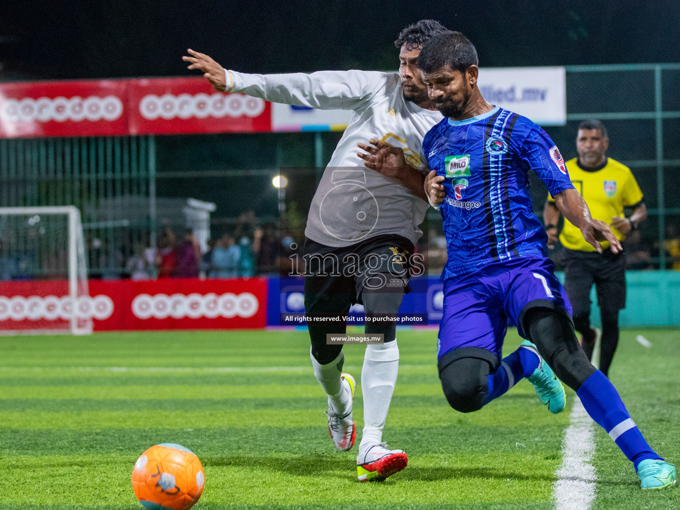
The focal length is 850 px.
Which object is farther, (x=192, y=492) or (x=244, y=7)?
(x=244, y=7)

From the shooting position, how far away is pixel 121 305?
662 inches

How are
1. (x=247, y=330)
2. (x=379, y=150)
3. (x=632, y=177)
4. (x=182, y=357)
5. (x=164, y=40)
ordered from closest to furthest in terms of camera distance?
(x=379, y=150), (x=632, y=177), (x=182, y=357), (x=247, y=330), (x=164, y=40)

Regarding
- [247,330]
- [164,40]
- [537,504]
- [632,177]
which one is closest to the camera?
[537,504]

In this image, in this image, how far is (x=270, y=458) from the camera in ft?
15.1

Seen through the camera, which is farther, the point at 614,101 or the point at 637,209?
the point at 614,101

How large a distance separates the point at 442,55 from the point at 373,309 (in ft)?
3.95

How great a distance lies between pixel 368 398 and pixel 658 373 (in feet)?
17.9

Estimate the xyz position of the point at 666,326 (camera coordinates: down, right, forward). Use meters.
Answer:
(1.35, 6.14, 15.86)

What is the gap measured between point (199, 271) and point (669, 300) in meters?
9.14

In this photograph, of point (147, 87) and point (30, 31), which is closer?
point (147, 87)

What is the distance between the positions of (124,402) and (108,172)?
1170 centimetres

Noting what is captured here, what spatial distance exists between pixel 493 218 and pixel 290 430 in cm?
246

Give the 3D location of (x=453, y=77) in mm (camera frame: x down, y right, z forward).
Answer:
(-780, 496, 3716)

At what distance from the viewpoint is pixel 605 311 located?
6.53 m

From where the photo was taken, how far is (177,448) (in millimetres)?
3513

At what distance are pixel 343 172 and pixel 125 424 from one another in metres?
2.84

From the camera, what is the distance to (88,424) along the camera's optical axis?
6.04 metres

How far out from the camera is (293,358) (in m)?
11.2

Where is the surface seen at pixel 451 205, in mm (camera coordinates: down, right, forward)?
(-225, 506, 3840)

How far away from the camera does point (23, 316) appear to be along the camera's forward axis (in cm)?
1657

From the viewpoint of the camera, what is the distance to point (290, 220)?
20.1m

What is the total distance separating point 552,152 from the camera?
3.70m
